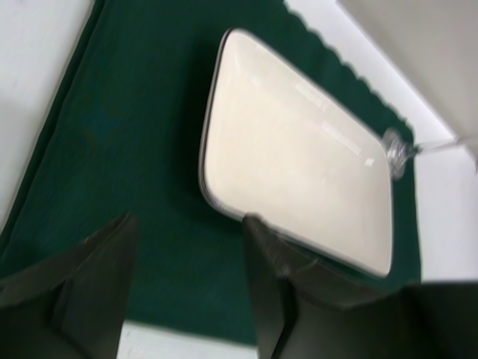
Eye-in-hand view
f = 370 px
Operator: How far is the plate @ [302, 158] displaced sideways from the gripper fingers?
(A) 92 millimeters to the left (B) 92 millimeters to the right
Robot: (B)
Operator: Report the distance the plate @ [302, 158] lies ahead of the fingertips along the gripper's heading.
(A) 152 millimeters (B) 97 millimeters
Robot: (A)
